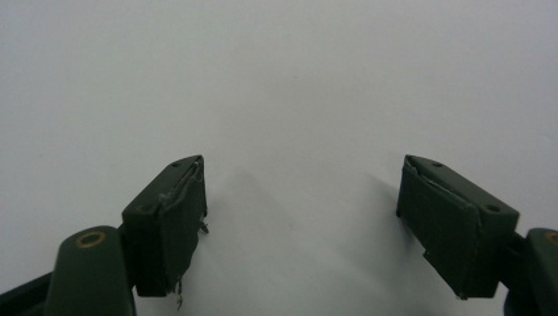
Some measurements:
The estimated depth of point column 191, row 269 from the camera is 10.0 centimeters.
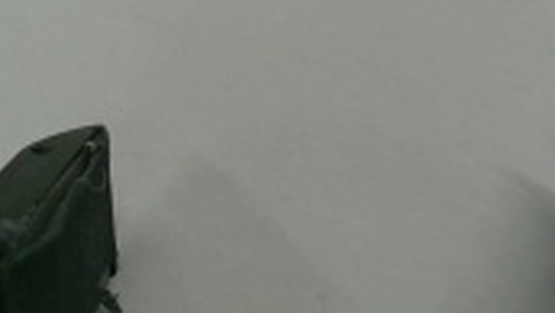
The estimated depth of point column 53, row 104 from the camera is 12.4 centimeters.
